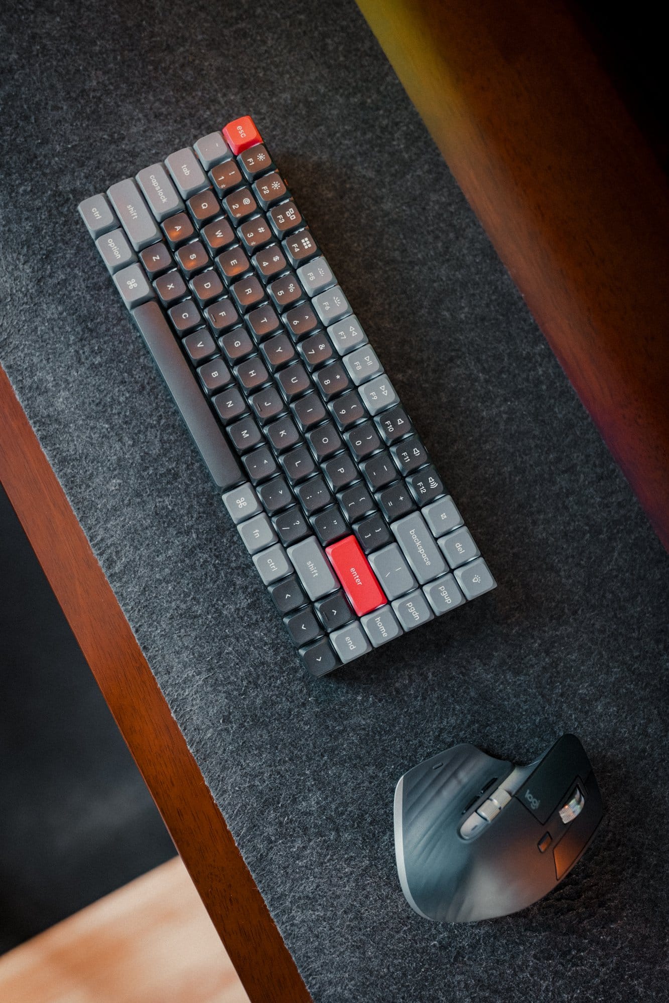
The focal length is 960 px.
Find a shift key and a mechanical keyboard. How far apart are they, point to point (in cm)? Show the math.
Shift key: pixel (134, 213), depth: about 55.7 cm
Mechanical keyboard: pixel (284, 397), depth: about 55.1 cm
Difference across the image: about 13.8 cm
Depth difference = 55.7 - 55.1 = 0.6 cm
Total distance = sqrt(difference across the image^2 + depth difference^2) = sqrt(13.8^2 + 0.6^2) = 13.8 cm
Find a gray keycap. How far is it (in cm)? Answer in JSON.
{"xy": [419, 546], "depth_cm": 54.5}
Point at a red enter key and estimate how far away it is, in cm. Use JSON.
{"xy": [356, 575], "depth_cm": 54.4}
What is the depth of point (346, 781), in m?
0.56
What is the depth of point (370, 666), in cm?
57.1
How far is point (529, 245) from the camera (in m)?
0.58
